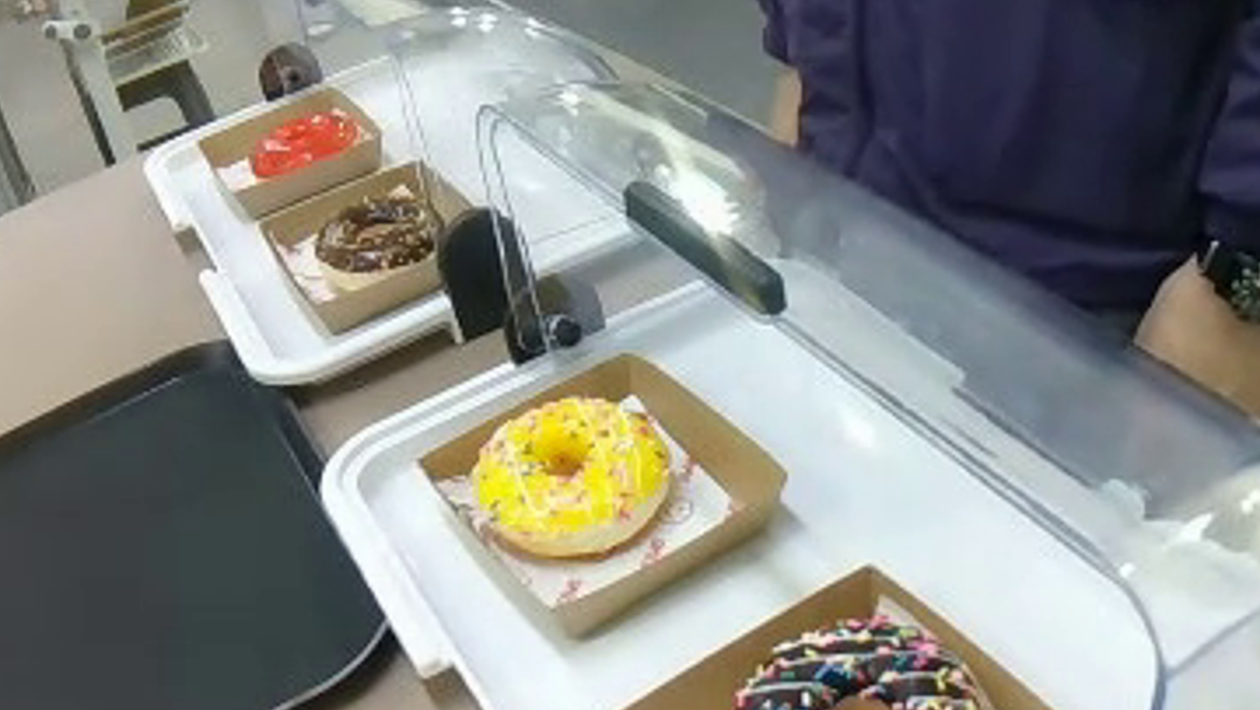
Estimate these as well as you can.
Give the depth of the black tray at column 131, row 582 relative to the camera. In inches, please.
Approx. 25 in
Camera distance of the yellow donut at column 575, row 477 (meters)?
Approx. 0.59 m
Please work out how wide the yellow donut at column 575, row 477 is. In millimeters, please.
Approx. 94 mm
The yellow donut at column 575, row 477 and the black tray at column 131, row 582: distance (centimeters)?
Approx. 26 cm
